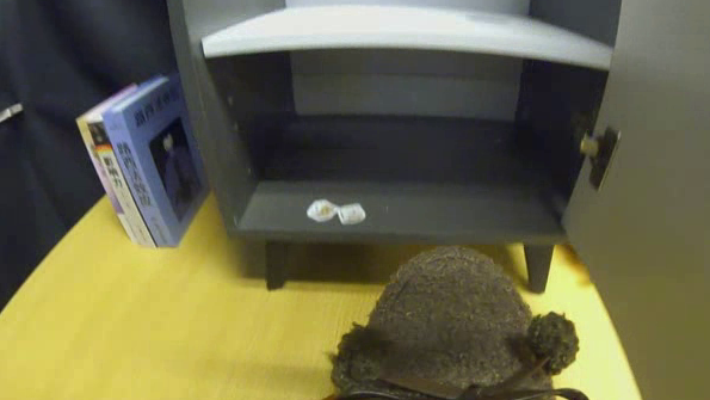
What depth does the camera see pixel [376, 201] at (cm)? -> 40.0 cm
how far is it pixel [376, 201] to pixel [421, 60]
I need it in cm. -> 28.8 cm
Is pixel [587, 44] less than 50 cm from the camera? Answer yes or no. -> Yes
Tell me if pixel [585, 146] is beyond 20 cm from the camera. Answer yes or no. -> Yes
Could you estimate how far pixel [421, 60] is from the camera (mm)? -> 541 mm
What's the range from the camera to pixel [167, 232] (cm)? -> 52.2 cm
